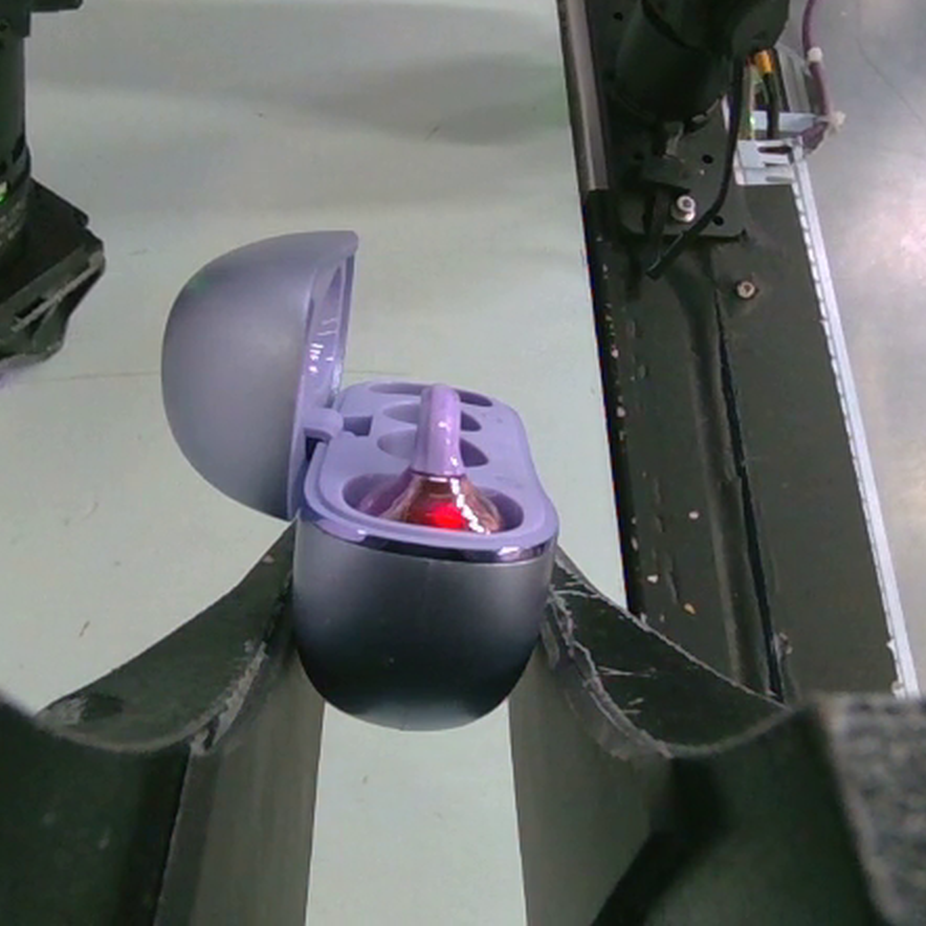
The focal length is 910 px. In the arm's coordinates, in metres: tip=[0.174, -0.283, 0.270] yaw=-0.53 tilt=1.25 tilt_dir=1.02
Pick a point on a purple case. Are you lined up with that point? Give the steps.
Purple case: at (411, 549)
Spot straight below the gripper: (424, 539)
Error right in the picture ≈ -0.006 m
Error up in the picture ≈ -0.018 m
Picture right, in the arm's axes = (cos(yaw), sin(yaw)) = (cos(-0.53), sin(-0.53)) = (0.863, -0.506)
Picture up, in the arm's axes = (-sin(yaw), cos(yaw)) = (0.506, 0.863)
Move = error right × picture right + error up × picture up = -0.006 × (0.863, -0.506) + (-0.018) × (0.506, 0.863) = (-0.014, -0.012) m
Target = tip + move = (0.174, -0.283) + (-0.014, -0.012) = (0.160, -0.295) m
Distance to move = √((-0.014)² + (-0.012)²) = 0.018 m
Lined up (within 0.02 m)? 0.018 < 0.02, so yes
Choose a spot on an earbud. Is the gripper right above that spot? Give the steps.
Earbud: at (436, 487)
Spot straight below the gripper: (424, 539)
Error right in the picture ≈ -0.003 m
Error up in the picture ≈ -0.010 m (measured parallel to the ground, though from here the point appears above the landing spot)
Picture right, in the arm's axes = (cos(yaw), sin(yaw)) = (cos(-0.53), sin(-0.53)) = (0.863, -0.506)
Picture up, in the arm's axes = (-sin(yaw), cos(yaw)) = (0.506, 0.863)
Move = error right × picture right + error up × picture up = -0.003 × (0.863, -0.506) + (-0.010) × (0.506, 0.863) = (-0.008, -0.007) m
Target = tip + move = (0.174, -0.283) + (-0.008, -0.007) = (0.166, -0.290) m
Distance to move = √((-0.008)² + (-0.007)²) = 0.011 m
Lined up (within 0.02 m)? 0.011 < 0.02, so yes
